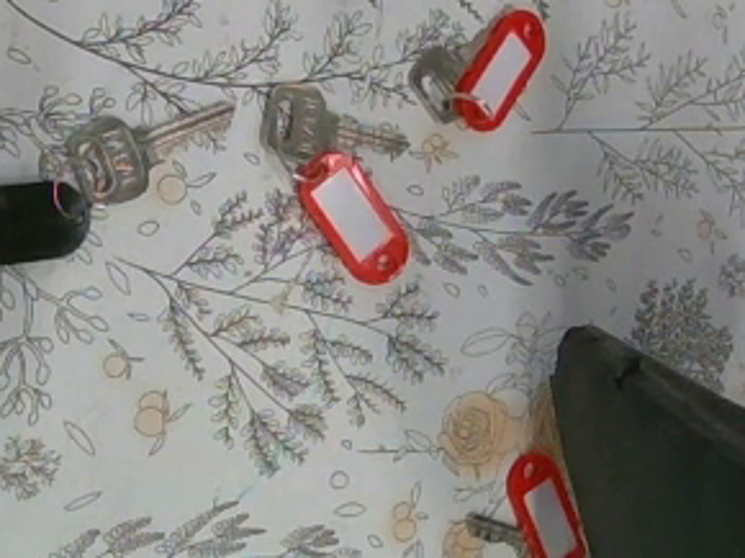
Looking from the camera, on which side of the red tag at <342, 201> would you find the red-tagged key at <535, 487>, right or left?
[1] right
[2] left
1
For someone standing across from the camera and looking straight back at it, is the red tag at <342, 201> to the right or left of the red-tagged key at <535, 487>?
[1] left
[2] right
2
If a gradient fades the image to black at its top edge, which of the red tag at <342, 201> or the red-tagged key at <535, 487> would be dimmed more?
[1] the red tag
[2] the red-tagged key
1
